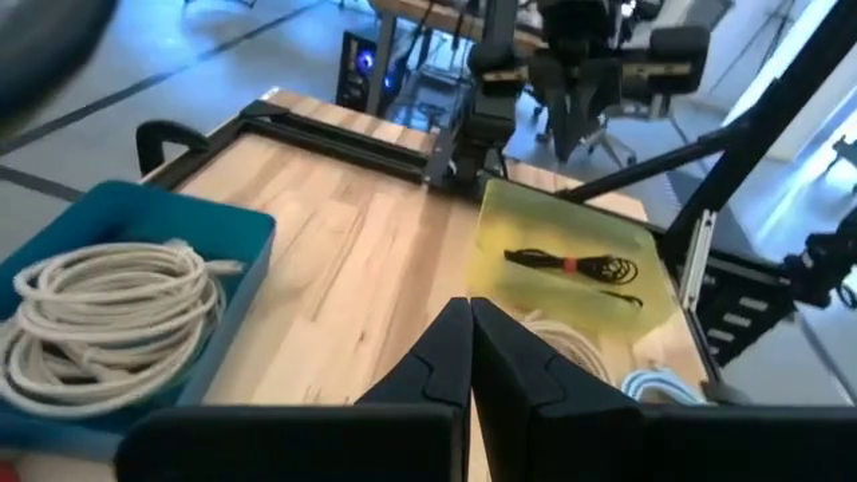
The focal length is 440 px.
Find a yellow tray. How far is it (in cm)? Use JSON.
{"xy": [528, 220], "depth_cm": 68.1}
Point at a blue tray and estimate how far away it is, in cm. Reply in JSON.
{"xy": [126, 212], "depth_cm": 47.1}
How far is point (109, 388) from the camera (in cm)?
31.2
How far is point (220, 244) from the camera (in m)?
0.488
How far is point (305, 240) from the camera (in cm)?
55.5
